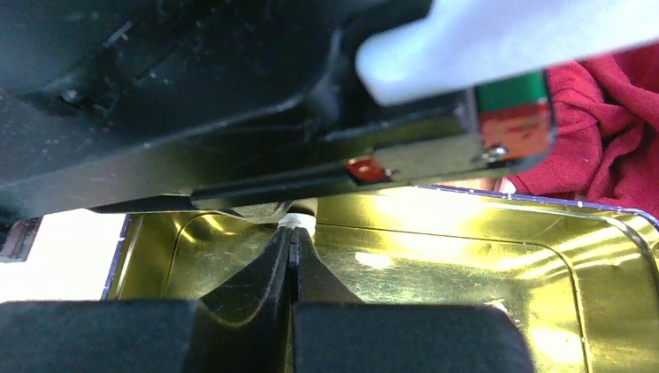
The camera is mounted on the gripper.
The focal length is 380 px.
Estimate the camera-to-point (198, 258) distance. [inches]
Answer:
around 6.0 inches
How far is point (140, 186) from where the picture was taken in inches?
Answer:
around 1.9 inches
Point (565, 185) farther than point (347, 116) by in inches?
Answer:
around 11.2 inches
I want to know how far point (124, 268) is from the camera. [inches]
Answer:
around 4.5 inches
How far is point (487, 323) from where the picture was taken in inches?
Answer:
around 1.3 inches
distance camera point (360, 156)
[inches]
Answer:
around 1.5 inches
